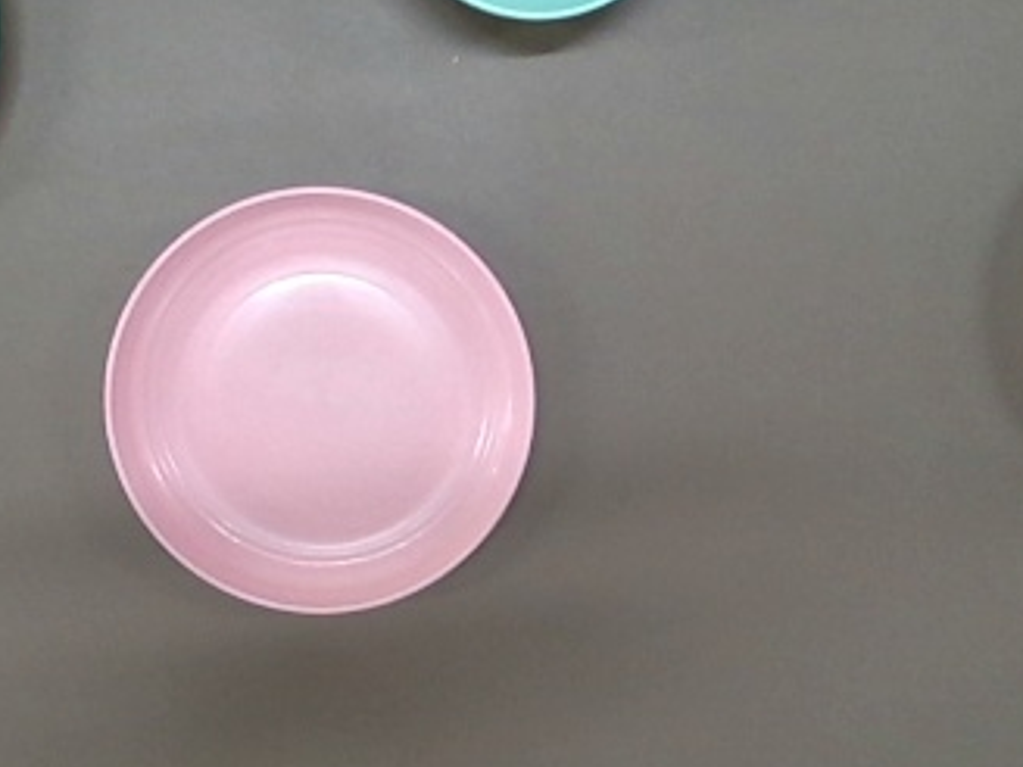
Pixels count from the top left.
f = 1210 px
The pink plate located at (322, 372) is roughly 7.7 inches across.
